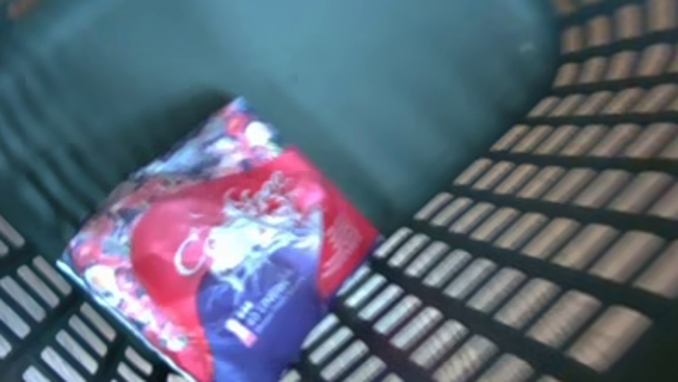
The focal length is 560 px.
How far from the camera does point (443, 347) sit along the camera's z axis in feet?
0.728

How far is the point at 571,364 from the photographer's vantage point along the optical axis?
0.170 meters

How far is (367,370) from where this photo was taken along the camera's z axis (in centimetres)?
24.3

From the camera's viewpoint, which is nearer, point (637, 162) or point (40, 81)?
point (637, 162)

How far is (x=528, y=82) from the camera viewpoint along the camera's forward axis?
397 millimetres

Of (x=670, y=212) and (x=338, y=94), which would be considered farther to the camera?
(x=338, y=94)

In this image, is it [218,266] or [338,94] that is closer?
[218,266]

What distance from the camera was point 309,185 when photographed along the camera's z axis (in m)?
0.300

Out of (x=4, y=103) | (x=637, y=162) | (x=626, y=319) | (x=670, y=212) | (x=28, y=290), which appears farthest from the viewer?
(x=4, y=103)

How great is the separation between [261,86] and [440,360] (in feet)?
0.686

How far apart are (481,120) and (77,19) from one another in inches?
10.23

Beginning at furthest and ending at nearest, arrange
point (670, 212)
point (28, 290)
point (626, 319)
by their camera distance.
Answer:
point (28, 290)
point (670, 212)
point (626, 319)

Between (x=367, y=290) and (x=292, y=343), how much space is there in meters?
0.053

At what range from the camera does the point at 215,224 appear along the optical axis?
278 mm

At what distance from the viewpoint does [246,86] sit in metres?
0.349

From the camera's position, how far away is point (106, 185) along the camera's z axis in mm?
330

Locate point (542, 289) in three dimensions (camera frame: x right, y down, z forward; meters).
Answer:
(0.081, 0.039, 0.214)

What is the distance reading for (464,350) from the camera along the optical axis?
0.213 meters

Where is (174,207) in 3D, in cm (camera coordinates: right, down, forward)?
(-8.0, 0.8, 27.4)

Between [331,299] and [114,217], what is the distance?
0.390ft

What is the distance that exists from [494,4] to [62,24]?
0.275m

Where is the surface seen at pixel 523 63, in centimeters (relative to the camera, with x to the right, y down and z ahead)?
(13.2, -9.0, 39.7)

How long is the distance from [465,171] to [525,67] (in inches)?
3.58
